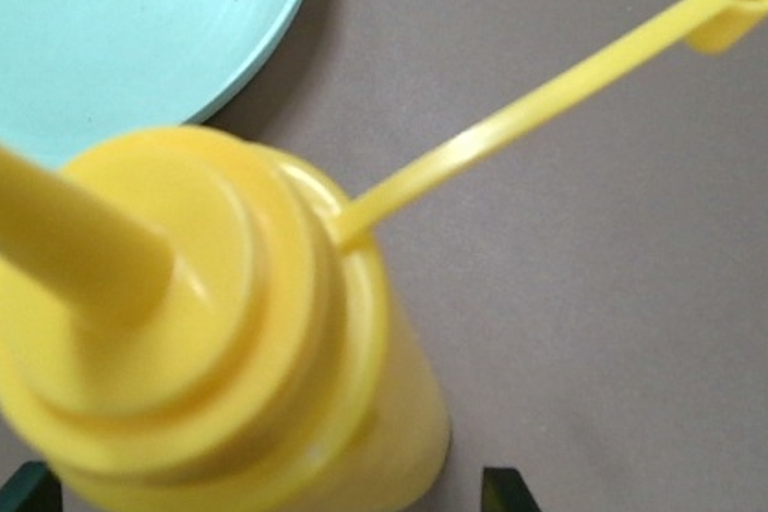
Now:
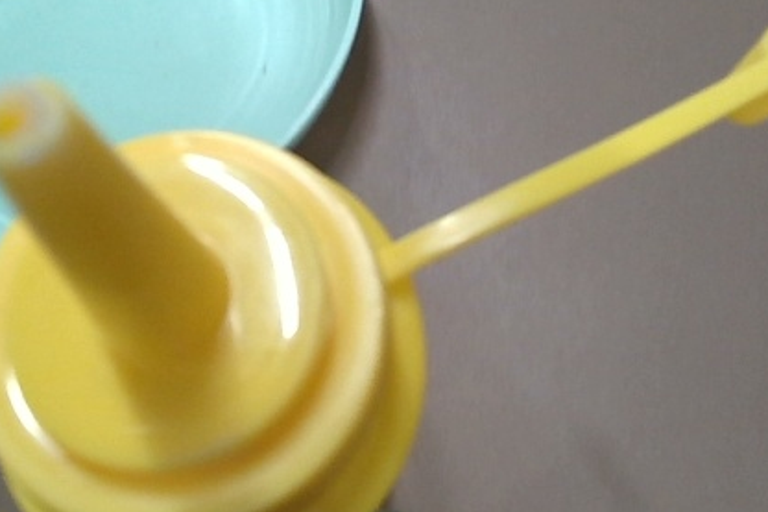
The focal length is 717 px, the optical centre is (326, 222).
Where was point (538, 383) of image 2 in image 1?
[496, 257]
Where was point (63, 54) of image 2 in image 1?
out of view
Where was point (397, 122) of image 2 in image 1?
[361, 37]
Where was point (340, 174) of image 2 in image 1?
[310, 86]
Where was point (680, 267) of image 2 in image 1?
[622, 147]
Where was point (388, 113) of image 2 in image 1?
[353, 29]
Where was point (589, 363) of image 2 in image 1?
[542, 236]
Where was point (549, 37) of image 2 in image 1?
out of view
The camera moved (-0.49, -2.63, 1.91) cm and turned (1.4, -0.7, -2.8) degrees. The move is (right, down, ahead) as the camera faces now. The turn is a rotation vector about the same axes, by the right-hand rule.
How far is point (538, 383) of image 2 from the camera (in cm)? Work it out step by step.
In image 1: (496, 257)
Lens distortion: small
With the camera's turn undone = (496, 257) rotated by (-1.4, 0.7, 2.8) degrees = (503, 283)
Disparity in y = 283 - 383 = -100 px
Pixels from centre = 283 - 222 = 61 px
Depth = (focal length × move down - pixels from centre × move ahead) / disparity = (717 × (-2.63) - 61 × 1.91) / (-100) = (-1885.71 - 116.51) / (-100) = -2002.22 / (-100) = 20.0 cm
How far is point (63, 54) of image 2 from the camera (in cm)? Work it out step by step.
In image 1: out of view, so can't triangulate
Estimated depth ≈ 27.7 cm
